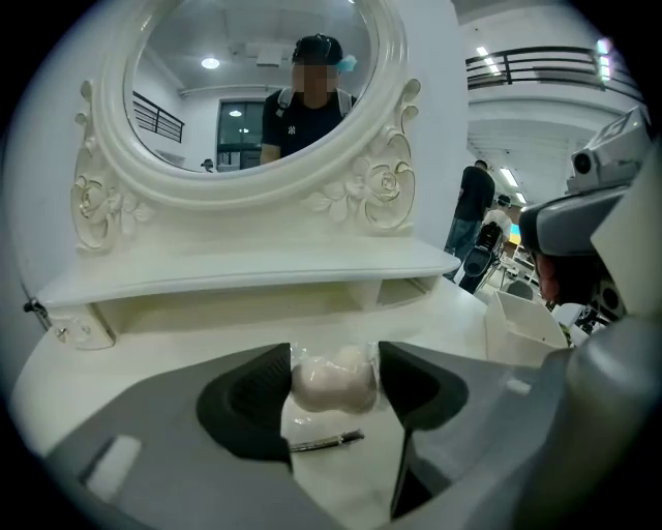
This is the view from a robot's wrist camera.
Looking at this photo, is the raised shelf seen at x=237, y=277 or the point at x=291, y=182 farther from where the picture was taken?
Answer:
point at x=291, y=182
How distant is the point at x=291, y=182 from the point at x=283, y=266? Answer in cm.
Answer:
12.3
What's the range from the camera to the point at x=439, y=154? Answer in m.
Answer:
0.328
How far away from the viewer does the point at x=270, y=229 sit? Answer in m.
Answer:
0.226
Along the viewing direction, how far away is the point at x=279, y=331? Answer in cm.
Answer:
18.6
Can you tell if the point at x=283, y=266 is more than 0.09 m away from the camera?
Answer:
yes
